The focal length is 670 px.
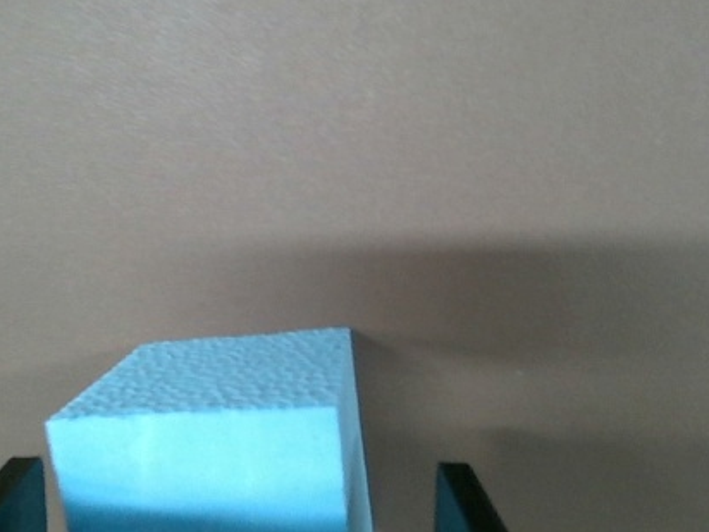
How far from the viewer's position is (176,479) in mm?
126

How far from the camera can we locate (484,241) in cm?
17.9

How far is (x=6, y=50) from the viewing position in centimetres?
17.3

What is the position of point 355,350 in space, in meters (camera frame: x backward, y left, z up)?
(-0.184, 0.000, -0.023)

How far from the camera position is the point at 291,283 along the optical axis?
0.182 meters

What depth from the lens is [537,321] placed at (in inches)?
7.18

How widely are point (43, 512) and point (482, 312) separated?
0.119m

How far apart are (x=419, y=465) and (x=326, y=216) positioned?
0.074m

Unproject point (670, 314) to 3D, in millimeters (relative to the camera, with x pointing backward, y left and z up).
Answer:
(-181, -81, -12)

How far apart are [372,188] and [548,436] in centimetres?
8.2

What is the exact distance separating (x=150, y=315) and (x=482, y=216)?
0.311ft

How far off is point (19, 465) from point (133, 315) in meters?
0.055

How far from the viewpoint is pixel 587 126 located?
17.4cm

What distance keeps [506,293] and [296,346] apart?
0.189 feet

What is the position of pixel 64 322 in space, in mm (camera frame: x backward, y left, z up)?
(-184, 83, -16)

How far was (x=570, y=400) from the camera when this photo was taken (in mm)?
185

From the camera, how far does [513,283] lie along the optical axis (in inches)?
7.12

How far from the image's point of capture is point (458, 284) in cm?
18.1
